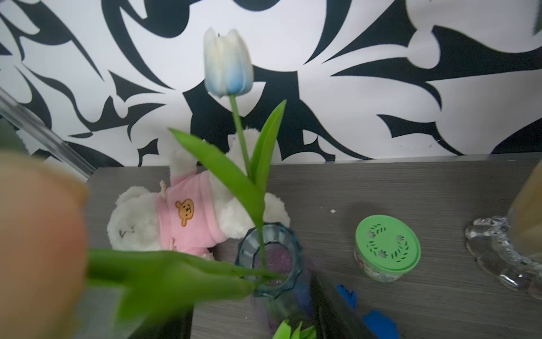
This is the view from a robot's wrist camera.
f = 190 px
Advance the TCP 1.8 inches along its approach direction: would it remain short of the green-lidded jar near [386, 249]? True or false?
True.
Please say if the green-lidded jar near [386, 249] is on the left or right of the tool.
right
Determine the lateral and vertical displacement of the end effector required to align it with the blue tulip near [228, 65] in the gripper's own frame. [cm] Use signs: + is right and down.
[-2.3, -9.0]
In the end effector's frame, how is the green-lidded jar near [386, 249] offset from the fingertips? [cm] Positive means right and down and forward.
[15.1, 9.4, 10.5]
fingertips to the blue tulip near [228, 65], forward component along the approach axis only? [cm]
8.1
